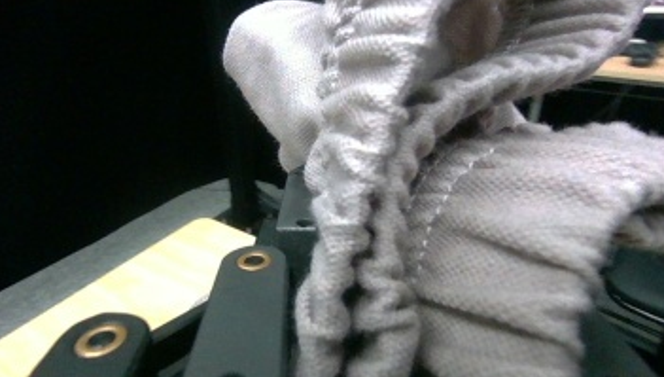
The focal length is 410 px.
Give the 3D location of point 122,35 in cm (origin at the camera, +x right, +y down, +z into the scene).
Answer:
(-59.4, -43.3, 113.6)

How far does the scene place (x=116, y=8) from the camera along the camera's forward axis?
1.100 meters

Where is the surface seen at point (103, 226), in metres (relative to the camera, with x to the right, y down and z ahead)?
(-0.683, 0.113, 1.211)

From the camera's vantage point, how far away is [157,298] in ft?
1.843

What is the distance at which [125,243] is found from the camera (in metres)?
1.192

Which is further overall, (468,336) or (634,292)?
(634,292)

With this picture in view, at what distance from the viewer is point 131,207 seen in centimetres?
128.2

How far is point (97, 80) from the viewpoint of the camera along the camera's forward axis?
1106 mm

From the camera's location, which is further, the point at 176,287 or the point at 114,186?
the point at 114,186

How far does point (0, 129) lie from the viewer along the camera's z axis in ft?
3.060

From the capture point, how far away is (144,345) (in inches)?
2.52

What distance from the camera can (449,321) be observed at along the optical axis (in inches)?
2.57

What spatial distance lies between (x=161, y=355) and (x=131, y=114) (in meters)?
1.310

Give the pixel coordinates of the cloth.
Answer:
(453, 216)

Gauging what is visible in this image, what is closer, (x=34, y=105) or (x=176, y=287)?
(x=176, y=287)

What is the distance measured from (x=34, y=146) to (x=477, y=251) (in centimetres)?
121.9

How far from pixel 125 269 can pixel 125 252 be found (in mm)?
608

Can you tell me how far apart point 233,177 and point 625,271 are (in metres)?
1.231
